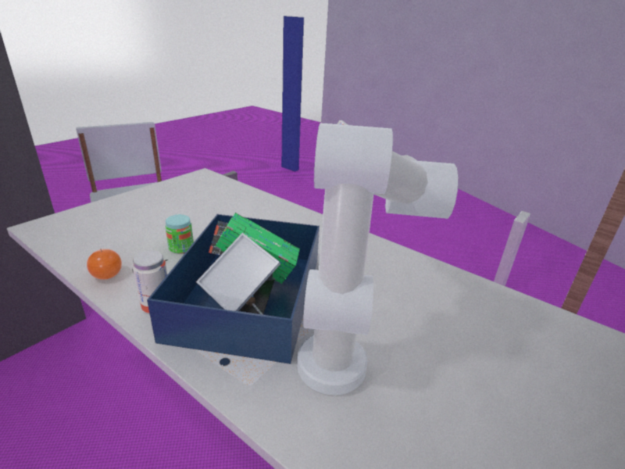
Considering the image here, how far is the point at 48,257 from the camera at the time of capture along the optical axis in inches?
44.52

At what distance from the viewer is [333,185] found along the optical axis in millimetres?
658

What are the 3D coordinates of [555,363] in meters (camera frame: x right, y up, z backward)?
(0.532, -0.282, -0.877)

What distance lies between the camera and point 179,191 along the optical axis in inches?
61.81

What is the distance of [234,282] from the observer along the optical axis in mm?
893

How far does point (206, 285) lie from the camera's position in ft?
2.975

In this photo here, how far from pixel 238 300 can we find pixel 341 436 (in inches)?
13.49

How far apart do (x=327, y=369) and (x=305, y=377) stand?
0.046 meters

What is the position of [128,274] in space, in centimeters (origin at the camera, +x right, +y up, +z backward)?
(-49.7, -10.9, -108.0)

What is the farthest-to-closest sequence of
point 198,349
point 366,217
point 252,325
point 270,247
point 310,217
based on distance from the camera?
point 310,217, point 270,247, point 198,349, point 252,325, point 366,217

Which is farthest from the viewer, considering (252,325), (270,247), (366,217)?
(270,247)

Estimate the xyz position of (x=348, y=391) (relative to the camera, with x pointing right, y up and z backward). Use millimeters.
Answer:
(70, -304, -776)

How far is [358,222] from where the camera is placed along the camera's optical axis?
2.190ft

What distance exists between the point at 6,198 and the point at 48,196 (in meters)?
0.153

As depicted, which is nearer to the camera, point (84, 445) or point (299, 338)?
point (299, 338)

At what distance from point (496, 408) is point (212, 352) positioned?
579mm

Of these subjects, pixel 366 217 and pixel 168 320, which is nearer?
pixel 366 217

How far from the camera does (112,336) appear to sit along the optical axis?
2.029 metres

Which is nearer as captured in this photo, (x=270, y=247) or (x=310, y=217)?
(x=270, y=247)

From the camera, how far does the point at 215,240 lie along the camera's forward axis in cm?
103.9

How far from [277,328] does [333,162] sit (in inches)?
14.05

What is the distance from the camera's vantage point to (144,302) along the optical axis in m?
0.928

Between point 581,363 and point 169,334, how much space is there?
89.8 cm
